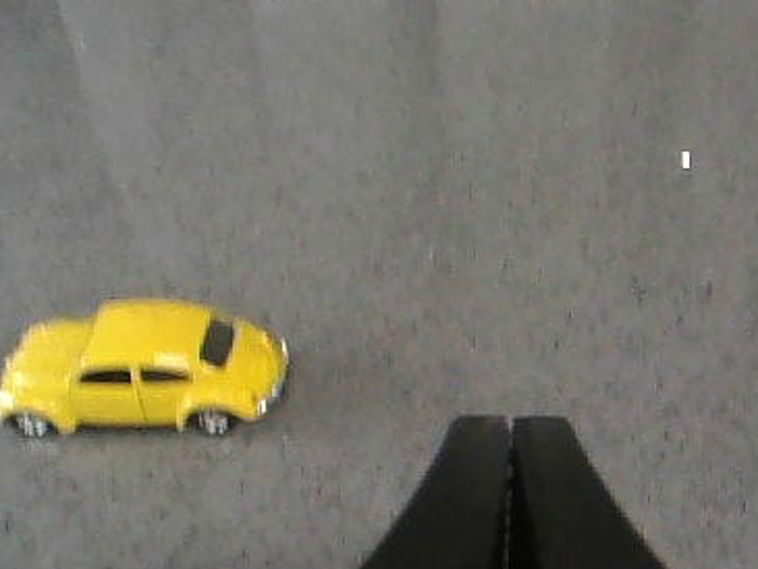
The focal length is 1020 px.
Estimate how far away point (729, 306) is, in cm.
46.4
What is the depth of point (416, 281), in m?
0.478
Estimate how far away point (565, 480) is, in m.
0.097
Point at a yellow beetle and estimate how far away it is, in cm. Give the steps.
Location: (152, 362)
Opposite edges: (4, 369), (287, 366)
Apparent size = √((287 - 4)² + (369 - 366)²) = 283 px
Real size ≈ 10.9 cm
Distance = focal length · real size / apparent size = 1020 · 10.9 / 283 = 39.3 cm
